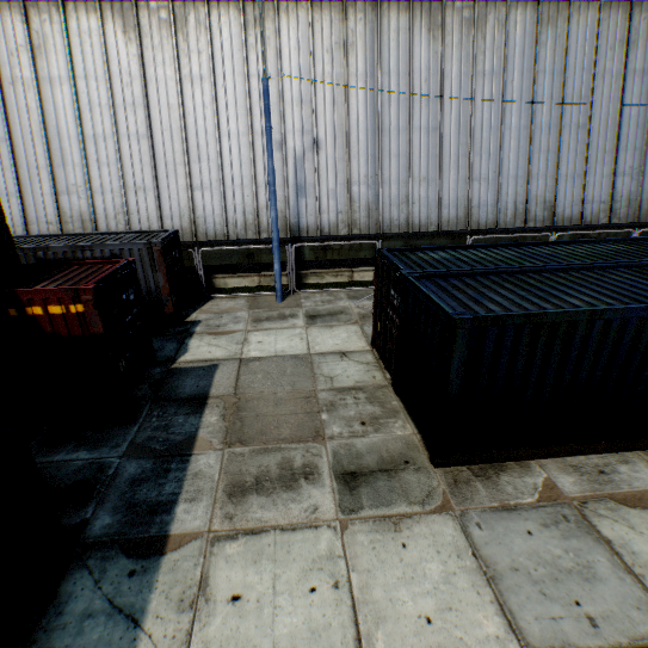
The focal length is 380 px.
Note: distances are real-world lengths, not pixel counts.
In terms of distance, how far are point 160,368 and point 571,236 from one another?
20004mm

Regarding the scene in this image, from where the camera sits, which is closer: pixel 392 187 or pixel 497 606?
pixel 497 606

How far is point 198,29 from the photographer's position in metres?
16.2

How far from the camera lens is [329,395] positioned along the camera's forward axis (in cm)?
936

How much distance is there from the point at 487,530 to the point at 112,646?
532 centimetres

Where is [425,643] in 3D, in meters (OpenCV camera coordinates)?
(1.20, 3.81, 4.49)

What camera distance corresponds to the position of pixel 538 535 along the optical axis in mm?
5830

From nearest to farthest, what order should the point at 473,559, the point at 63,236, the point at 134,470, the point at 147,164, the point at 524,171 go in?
the point at 473,559 < the point at 134,470 < the point at 63,236 < the point at 147,164 < the point at 524,171

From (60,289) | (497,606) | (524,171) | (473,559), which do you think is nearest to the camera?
(497,606)

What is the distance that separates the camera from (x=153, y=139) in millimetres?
16676

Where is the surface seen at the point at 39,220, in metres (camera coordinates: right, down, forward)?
(-12.63, -4.60, 16.68)

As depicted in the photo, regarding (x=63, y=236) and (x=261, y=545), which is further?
(x=63, y=236)

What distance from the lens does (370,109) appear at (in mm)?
17481

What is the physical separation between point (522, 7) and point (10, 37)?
21748 millimetres

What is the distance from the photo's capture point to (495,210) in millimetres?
18872

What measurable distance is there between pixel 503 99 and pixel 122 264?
17.9 metres

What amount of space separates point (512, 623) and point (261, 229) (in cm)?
1626

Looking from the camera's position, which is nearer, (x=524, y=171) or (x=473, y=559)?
(x=473, y=559)

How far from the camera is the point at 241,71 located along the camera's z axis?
16.6m

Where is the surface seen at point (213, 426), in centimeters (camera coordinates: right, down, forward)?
(-245, 226, 828)

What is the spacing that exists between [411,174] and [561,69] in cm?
829

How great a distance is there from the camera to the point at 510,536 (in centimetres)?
581

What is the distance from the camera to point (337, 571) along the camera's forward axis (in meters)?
5.31
